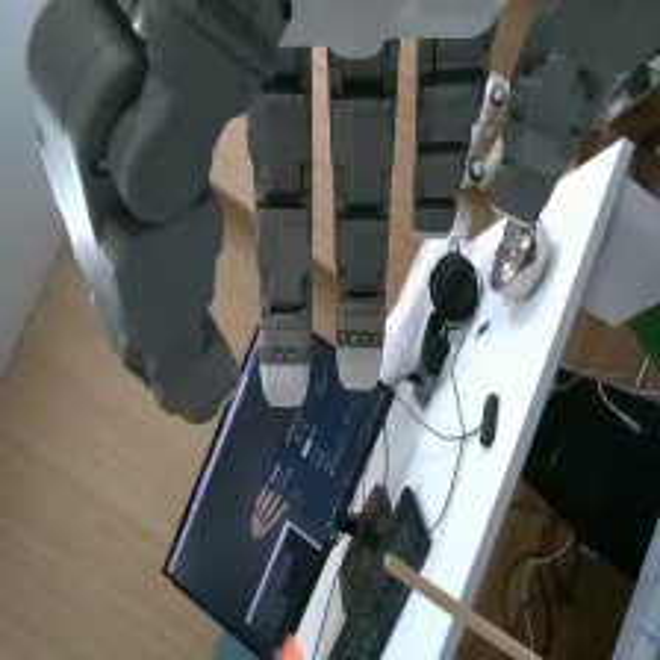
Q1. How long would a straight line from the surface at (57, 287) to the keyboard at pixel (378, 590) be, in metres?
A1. 2.62m

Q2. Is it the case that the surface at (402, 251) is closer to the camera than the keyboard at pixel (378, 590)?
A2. no

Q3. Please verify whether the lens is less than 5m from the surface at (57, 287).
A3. yes

